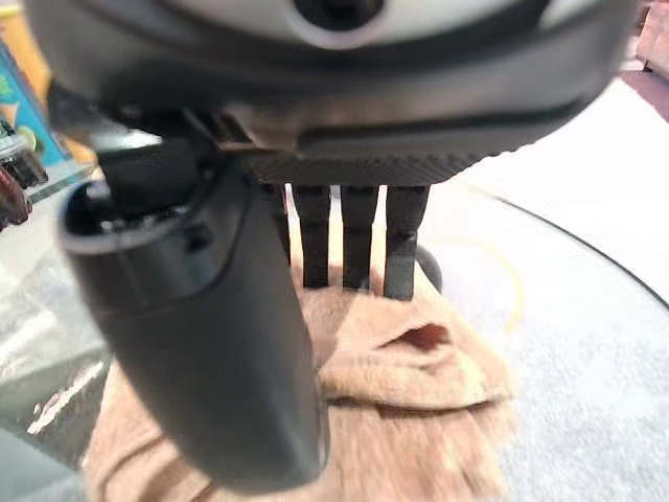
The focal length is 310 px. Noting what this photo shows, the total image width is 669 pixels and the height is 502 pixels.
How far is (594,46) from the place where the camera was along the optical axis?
4.6 centimetres

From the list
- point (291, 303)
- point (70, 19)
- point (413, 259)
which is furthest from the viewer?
point (413, 259)

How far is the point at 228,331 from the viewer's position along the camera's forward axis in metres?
0.068

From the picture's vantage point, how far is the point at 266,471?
9.5cm

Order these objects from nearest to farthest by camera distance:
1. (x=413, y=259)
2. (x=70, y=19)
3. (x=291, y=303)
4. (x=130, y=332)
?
(x=70, y=19) < (x=130, y=332) < (x=291, y=303) < (x=413, y=259)

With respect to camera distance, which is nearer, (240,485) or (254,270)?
(254,270)

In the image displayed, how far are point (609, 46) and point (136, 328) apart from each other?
0.092 m

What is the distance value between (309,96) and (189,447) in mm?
89

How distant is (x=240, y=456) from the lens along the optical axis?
0.289ft

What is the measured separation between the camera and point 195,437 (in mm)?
80

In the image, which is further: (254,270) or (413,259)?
(413,259)

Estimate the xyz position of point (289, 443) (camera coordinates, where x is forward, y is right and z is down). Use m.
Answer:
(0.092, -0.012, 0.053)

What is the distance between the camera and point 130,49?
4.4cm

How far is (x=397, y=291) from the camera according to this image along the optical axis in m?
0.138

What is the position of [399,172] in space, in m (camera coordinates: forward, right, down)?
(0.083, 0.018, -0.024)

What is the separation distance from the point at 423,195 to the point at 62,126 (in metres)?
0.103

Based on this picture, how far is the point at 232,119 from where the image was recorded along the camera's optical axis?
0.055 metres

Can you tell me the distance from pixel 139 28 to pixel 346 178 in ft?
0.178

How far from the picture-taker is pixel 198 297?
0.202 ft

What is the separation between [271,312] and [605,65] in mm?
77

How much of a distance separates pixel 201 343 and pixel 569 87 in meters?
0.082

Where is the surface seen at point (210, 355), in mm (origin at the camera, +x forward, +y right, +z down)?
(68, -26, 20)

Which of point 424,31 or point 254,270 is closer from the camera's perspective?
point 424,31
